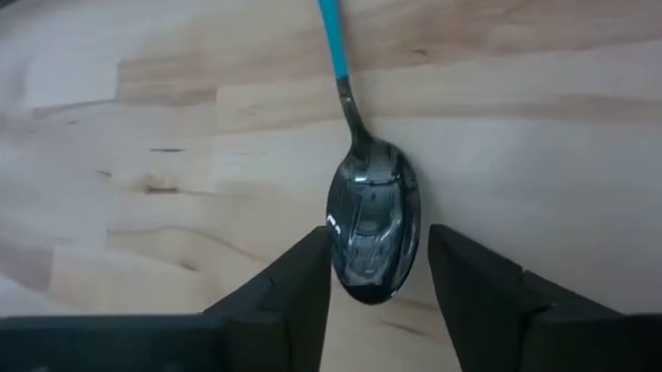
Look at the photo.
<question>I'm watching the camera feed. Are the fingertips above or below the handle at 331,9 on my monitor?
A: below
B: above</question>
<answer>A: below</answer>
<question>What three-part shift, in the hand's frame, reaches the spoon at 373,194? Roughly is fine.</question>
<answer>left 0 cm / up 1 cm / forward 1 cm</answer>
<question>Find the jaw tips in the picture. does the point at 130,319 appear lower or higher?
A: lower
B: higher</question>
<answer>A: lower</answer>
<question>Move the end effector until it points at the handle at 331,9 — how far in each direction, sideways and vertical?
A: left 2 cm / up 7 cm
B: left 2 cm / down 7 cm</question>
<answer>A: left 2 cm / up 7 cm</answer>
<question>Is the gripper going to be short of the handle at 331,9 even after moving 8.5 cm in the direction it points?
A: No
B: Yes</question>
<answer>A: No</answer>
